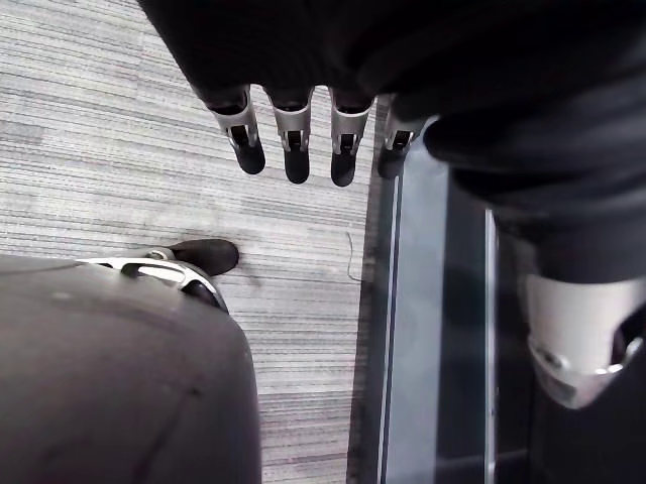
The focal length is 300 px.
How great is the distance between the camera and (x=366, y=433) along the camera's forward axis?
573 millimetres

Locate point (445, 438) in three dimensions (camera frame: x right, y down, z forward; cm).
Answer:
(19.8, 32.7, 53.9)

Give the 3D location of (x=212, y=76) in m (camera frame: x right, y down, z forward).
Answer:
(-0.031, -0.046, 0.081)

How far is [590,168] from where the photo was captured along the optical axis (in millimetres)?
59

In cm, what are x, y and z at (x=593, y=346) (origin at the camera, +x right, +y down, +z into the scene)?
(7.3, 2.7, 8.7)

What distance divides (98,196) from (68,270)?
1.529 feet

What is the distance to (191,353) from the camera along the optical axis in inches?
5.36

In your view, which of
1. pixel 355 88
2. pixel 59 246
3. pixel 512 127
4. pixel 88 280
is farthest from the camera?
pixel 59 246

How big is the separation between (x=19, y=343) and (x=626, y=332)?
0.173 meters

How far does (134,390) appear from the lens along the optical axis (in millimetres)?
100

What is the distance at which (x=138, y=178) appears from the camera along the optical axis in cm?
53.7

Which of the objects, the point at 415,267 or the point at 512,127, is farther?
the point at 415,267

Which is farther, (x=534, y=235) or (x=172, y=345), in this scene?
(x=172, y=345)

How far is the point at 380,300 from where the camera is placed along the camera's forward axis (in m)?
0.556

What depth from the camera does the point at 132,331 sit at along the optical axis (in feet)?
0.409

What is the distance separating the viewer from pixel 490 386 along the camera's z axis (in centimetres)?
57.0

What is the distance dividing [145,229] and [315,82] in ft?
1.838

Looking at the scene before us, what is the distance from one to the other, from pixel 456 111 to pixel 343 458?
718 mm

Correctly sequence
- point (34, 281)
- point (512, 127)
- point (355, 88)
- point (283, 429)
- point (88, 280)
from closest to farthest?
point (512, 127) → point (355, 88) → point (34, 281) → point (88, 280) → point (283, 429)

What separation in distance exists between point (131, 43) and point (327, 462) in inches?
33.96

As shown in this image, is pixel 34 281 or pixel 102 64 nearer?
pixel 34 281

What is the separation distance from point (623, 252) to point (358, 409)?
0.657 meters

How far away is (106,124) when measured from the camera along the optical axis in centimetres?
52.6
